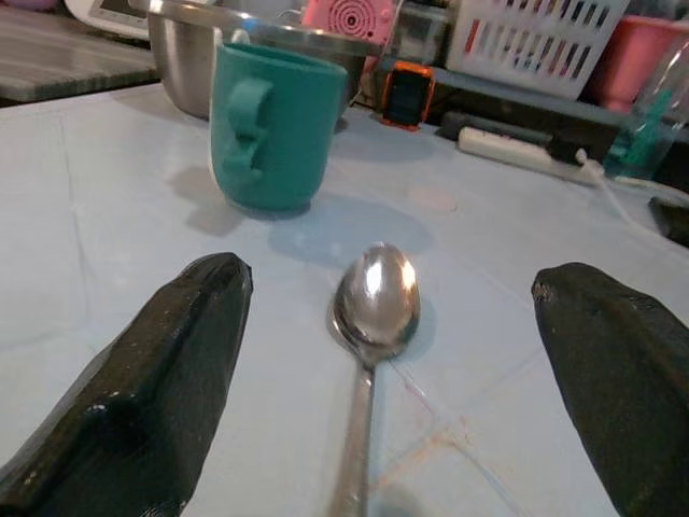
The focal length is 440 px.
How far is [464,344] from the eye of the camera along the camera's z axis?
0.690ft

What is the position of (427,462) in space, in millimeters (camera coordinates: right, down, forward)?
(28, 71, 148)

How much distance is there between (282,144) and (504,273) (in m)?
0.163

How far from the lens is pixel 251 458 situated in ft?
0.444

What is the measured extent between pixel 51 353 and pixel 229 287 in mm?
108

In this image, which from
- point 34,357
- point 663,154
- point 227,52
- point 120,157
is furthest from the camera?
point 663,154

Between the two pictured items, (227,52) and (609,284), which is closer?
(609,284)

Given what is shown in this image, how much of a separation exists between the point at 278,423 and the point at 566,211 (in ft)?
1.307

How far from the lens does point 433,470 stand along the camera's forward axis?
0.146 m

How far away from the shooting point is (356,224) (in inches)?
11.96

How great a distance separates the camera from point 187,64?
17.18 inches

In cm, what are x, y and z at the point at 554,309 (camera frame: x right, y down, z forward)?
(4.5, 1.2, 9.3)

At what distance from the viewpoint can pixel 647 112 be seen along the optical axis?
1.904ft

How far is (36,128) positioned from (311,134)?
0.242 m

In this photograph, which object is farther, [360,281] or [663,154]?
[663,154]

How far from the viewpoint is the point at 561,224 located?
15.84 inches

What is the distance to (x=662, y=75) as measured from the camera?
0.577 m

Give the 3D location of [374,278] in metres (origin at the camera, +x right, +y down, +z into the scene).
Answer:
(0.014, 0.012, 0.206)

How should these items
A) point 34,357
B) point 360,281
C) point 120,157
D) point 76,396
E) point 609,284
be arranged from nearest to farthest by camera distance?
point 76,396, point 609,284, point 34,357, point 360,281, point 120,157

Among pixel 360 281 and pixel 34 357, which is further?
pixel 360 281

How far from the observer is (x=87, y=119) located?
392mm

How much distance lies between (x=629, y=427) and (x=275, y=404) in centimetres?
11.3

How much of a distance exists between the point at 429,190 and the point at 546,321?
1.044ft
